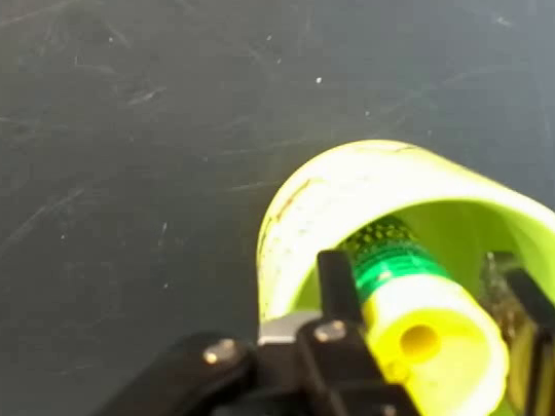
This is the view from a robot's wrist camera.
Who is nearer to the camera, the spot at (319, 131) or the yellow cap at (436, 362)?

The yellow cap at (436, 362).

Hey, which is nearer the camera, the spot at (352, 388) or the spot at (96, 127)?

The spot at (352, 388).

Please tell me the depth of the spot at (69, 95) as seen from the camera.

Approx. 25.3cm.

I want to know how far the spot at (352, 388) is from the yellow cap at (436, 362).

Approx. 5.7cm.

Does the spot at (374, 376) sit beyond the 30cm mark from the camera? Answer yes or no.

No.

